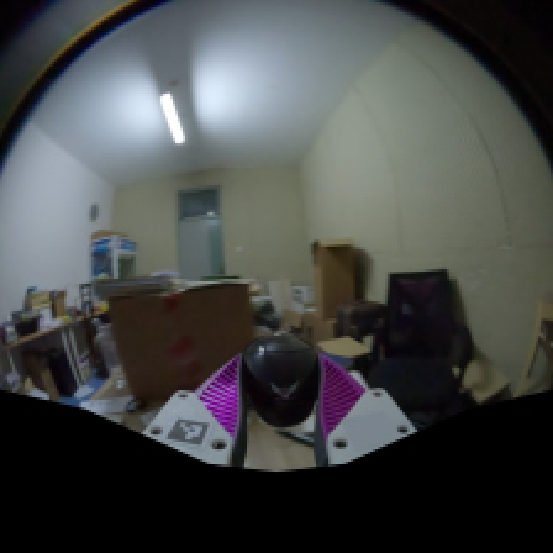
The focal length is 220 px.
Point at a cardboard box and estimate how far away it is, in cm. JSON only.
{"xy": [334, 267], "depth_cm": 220.1}
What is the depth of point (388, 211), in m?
1.730
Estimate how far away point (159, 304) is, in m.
0.498
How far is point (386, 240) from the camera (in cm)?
182.4
